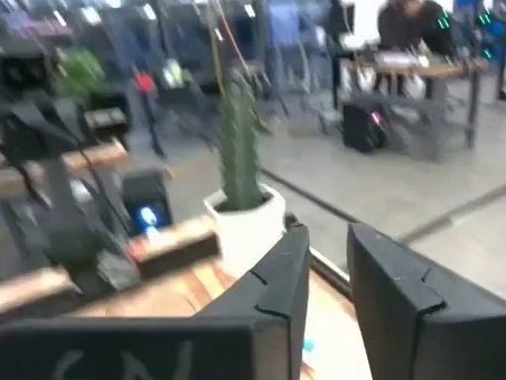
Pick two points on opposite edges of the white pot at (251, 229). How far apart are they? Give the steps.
Real span ≈ 12.6 cm
Edge pixels: (217, 237), (284, 218)
Span in pixels = √((284 − 217)² + (237 − 218)²) = 70 px
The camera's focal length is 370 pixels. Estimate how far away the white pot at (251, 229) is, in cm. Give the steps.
Distance from the camera = focal length × real span / span in pixels = 370 × 12.6 / 70 = 66.6 cm
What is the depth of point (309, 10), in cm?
514.4
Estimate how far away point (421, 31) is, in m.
3.42
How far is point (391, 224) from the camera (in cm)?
246.2
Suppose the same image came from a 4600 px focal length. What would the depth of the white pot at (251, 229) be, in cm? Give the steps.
Distance from the camera = focal length × real span / span in pixels = 4600 × 12.6 / 70 = 828.0 cm
